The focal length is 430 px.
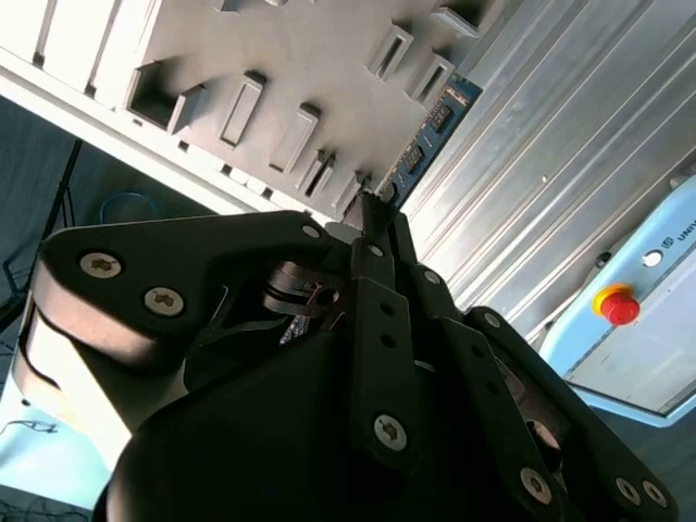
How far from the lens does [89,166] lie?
1.230 meters

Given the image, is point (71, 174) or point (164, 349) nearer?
point (164, 349)

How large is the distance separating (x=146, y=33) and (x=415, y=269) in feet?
0.991

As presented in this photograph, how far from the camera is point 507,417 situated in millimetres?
82

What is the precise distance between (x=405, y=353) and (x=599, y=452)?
1.88 inches

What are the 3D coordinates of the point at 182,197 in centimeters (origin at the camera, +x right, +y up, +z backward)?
(-48.7, 17.8, -127.4)

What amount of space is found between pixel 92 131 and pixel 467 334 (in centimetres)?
36.7

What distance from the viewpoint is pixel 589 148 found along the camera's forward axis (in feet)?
1.185

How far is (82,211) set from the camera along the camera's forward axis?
51.37 inches

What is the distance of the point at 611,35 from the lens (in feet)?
1.041

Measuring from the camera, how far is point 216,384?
0.070 m

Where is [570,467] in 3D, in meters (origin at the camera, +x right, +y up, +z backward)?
(0.049, -0.046, -0.093)

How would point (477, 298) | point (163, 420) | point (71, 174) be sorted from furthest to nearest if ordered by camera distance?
point (71, 174) > point (477, 298) > point (163, 420)

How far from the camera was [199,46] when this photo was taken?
31.6cm

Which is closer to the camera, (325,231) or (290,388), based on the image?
(290,388)

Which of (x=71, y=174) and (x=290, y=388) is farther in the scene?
(x=71, y=174)

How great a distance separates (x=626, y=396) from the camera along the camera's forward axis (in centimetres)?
46.7

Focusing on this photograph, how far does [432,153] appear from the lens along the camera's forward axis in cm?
14.8

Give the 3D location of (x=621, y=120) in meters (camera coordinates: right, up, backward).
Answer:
(0.225, 0.113, -0.349)

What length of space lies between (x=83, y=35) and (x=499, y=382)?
14.77 inches

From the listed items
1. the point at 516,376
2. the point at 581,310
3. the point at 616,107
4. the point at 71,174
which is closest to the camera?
the point at 516,376

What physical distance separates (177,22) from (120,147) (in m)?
0.116

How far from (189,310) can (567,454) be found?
8.7 centimetres
